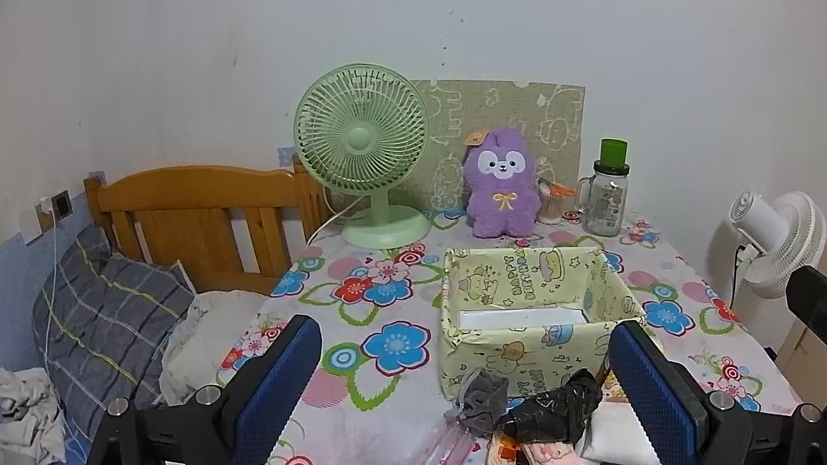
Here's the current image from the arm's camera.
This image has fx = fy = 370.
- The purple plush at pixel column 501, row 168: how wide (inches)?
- 5.0 in.
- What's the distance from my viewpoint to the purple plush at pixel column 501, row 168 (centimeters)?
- 68.8 cm.
